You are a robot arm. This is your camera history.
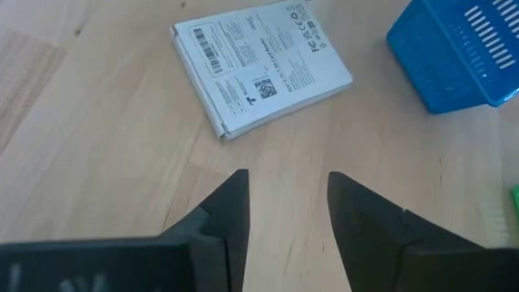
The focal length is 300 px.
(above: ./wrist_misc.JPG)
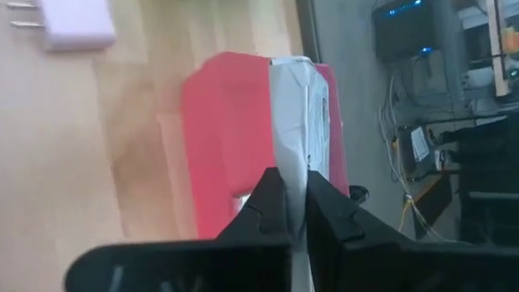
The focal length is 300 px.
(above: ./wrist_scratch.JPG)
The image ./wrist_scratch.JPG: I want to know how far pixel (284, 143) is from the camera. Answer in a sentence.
Pixel (284, 143) appears at a camera distance of 90 mm.
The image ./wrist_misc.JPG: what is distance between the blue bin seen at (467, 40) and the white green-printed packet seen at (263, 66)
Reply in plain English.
Straight-line distance, the blue bin seen at (467, 40) to the white green-printed packet seen at (263, 66): 261 mm.
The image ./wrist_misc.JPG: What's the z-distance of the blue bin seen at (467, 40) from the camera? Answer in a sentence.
From the lens, the blue bin seen at (467, 40) is about 318 mm away.
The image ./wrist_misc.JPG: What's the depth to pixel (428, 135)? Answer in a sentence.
Measured from the camera, pixel (428, 135) is 266 mm away.
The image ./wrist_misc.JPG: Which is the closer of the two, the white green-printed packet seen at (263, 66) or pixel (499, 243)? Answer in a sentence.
For the white green-printed packet seen at (263, 66) versus pixel (499, 243), closer to the camera is the white green-printed packet seen at (263, 66).
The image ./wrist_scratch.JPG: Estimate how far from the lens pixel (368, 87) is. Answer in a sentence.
Pixel (368, 87) has a depth from the camera of 2484 mm.
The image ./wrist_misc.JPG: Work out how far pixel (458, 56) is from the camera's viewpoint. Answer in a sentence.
The camera is separated from pixel (458, 56) by 213 mm.
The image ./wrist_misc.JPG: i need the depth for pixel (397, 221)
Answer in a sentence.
The range from the camera to pixel (397, 221) is 69 mm.
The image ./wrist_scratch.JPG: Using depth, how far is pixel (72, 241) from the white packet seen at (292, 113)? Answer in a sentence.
The direct distance between pixel (72, 241) and the white packet seen at (292, 113) works out to 210 mm.
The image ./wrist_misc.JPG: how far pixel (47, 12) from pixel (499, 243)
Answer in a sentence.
Pixel (47, 12) and pixel (499, 243) are 398 mm apart.
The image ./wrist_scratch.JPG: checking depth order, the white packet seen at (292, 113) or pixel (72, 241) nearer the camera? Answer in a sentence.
Checking the white packet seen at (292, 113) against pixel (72, 241), the one with less depth is the white packet seen at (292, 113).
